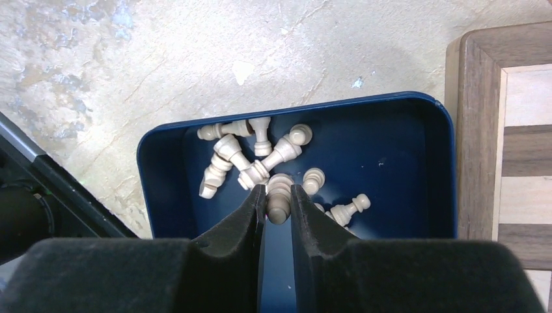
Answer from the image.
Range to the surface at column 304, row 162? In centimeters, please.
21.2 cm
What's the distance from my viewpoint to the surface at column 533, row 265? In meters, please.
0.171 m
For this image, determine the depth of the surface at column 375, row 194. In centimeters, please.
20.6 cm
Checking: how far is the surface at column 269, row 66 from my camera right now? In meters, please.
0.207 m
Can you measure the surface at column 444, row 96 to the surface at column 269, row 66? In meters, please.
0.122 m
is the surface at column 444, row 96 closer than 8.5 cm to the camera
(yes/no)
No
